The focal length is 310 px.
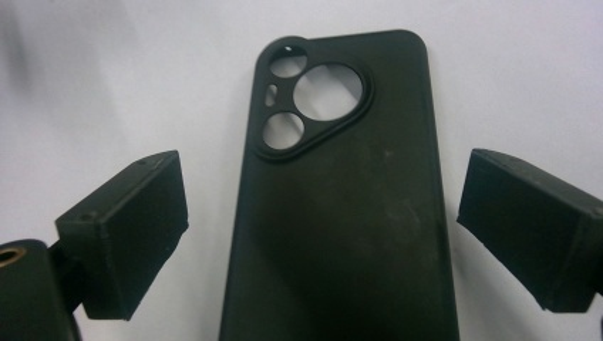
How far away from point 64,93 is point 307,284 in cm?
18.0

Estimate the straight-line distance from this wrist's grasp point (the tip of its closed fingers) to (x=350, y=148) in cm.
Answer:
1.9

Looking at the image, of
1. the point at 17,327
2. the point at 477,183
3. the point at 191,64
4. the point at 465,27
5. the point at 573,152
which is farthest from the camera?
the point at 191,64

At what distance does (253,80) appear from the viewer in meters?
0.140

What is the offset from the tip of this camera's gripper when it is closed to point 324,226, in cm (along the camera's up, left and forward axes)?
(-1.1, 0.1, -0.7)

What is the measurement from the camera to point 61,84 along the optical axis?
0.597ft

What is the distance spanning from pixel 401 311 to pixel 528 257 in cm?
3.8

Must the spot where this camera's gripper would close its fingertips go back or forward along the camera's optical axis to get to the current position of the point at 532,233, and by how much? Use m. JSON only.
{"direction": "back", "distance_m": 0.045}

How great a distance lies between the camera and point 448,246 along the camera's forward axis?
0.097 metres

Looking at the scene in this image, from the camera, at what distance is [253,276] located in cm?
10.5

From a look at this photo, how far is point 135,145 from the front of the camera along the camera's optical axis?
0.496ft

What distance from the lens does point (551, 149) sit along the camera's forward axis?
0.357 feet

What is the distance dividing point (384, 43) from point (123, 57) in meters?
0.147

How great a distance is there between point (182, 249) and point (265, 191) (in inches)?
1.69

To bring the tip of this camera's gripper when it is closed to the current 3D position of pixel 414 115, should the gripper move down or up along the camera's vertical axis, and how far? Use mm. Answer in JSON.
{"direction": "up", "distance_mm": 29}

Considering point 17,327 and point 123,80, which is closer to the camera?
point 17,327

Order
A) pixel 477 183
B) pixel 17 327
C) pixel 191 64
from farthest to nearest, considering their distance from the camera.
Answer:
pixel 191 64 → pixel 477 183 → pixel 17 327

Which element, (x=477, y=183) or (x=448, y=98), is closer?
(x=477, y=183)

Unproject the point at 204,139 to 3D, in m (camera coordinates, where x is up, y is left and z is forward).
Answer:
(0.015, 0.044, 0.143)

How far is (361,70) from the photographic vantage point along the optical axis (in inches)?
5.03

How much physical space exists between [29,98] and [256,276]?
0.186m

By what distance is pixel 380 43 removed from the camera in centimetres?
13.2

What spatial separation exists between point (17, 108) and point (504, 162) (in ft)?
0.809

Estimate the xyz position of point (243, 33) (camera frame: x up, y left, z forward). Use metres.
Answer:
(0.073, 0.030, 0.163)

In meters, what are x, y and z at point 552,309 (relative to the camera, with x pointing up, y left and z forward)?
(-0.029, -0.054, 0.065)

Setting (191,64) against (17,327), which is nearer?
(17,327)

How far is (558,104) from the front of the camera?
11.4 cm
